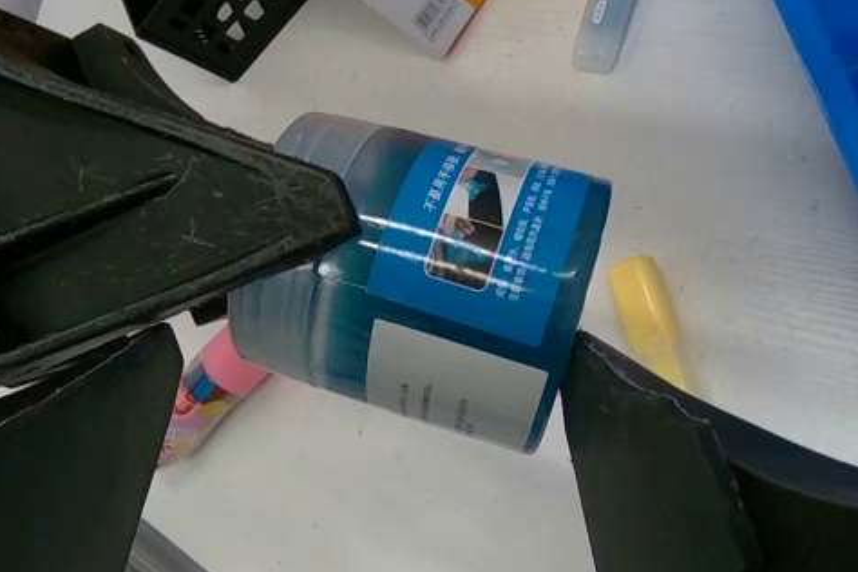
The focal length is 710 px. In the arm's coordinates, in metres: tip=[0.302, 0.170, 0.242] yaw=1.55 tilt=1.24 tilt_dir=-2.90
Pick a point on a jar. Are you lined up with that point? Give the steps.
Jar: at (438, 319)
Going straight down, the gripper lands at: (366, 346)
Error right in the picture: about 0.021 m
Error up in the picture: about 0.002 m
Picture right, in the arm's axes = (cos(yaw), sin(yaw)) = (cos(1.55), sin(1.55)) = (0.021, 1.000)
Picture up, in the arm's axes = (-sin(yaw), cos(yaw)) = (-1.000, 0.021)
Move = error right * picture right + error up * picture up = 0.021 * (0.021, 1.000) + 0.002 * (-1.000, 0.021) = (-0.002, 0.021) m
New position = tip + move = (0.302, 0.170) + (-0.002, 0.021) = (0.300, 0.191) m
Length of the move = sqrt((-0.002)^2 + 0.021^2) = 0.021 m
Lined up (within 0.02 m)? 0.021 >= 0.02, so no
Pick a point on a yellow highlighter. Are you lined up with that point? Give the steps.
Yellow highlighter: at (639, 292)
Going straight down, the gripper lands at: (366, 346)
Error right in the picture: about -0.004 m
Error up in the picture: about 0.052 m
Picture right, in the arm's axes = (cos(yaw), sin(yaw)) = (cos(1.55), sin(1.55)) = (0.021, 1.000)
Picture up, in the arm's axes = (-sin(yaw), cos(yaw)) = (-1.000, 0.021)
Move = error right * picture right + error up * picture up = -0.004 * (0.021, 1.000) + 0.052 * (-1.000, 0.021) = (-0.052, -0.003) m
New position = tip + move = (0.302, 0.170) + (-0.052, -0.003) = (0.250, 0.167) m
Length of the move = sqrt((-0.052)^2 + (-0.003)^2) = 0.052 m
Lined up (within 0.02 m)? 0.052 >= 0.02, so no
